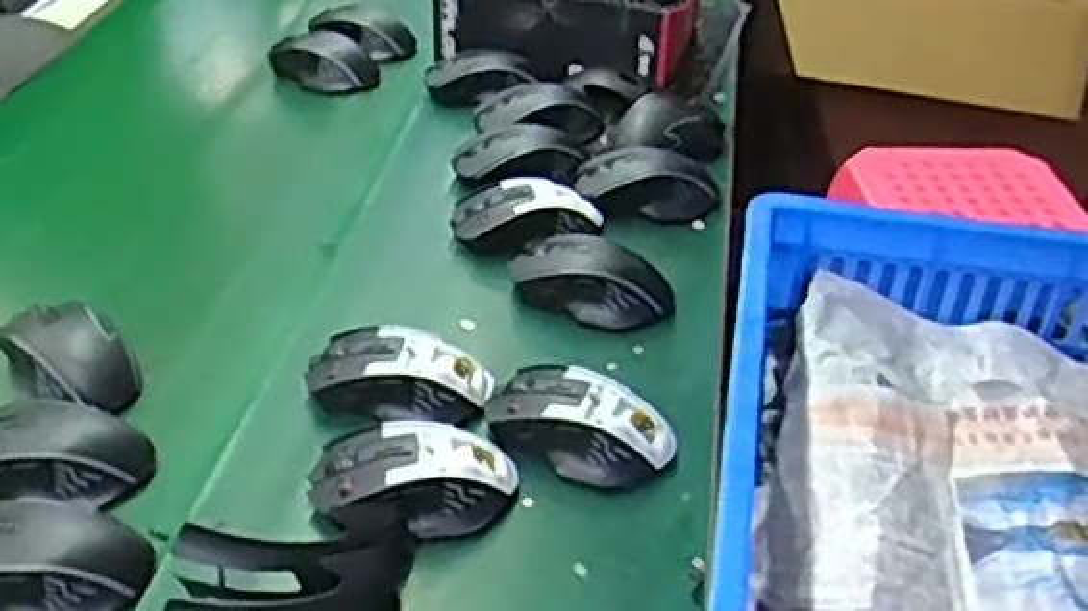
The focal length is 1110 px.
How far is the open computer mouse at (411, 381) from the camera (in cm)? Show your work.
Edge pixels: (306, 369), (495, 383)
Actual span ≈ 12.2 cm
Span in the image = sqrt((495 - 306)^2 + (383 - 369)^2) = 190 px
Distance from the camera = focal length * actual span / span in the image = 1110 * 12.2 / 190 = 71.3 cm
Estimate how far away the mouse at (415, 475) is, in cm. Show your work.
Edge pixels: (320, 454), (516, 499)
Actual span ≈ 11.7 cm
Span in the image = sqrt((516 - 320)^2 + (499 - 454)^2) = 201 px
Distance from the camera = focal length * actual span / span in the image = 1110 * 11.7 / 201 = 64.6 cm
